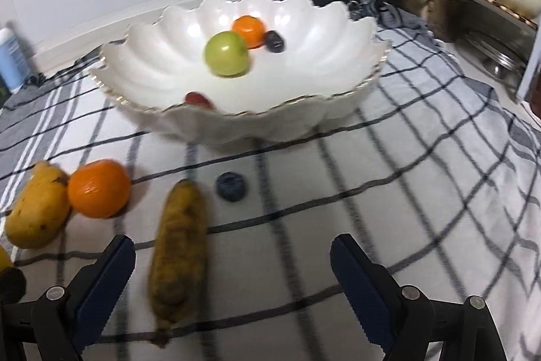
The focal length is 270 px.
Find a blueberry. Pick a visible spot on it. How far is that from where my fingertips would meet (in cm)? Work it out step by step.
Where the fingertips would meet: at (234, 235), depth ≈ 12.9 cm
Blueberry: at (232, 187), depth ≈ 17.7 cm
Forward = object depth - fingertip depth = 17.7 - 12.9 = 4.8 cm
Right of the fingertips ≈ -0.1 cm
Down from the fingertips ≈ -1.9 cm
Straight-line distance = √(forward² + right² + down²) = √(4.8² + (-0.1)² + (-1.9)²) = 5.2 cm
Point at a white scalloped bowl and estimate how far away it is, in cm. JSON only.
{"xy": [333, 59], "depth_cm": 27.1}
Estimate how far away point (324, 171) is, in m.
0.193
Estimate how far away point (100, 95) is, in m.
0.314
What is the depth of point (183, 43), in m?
0.327
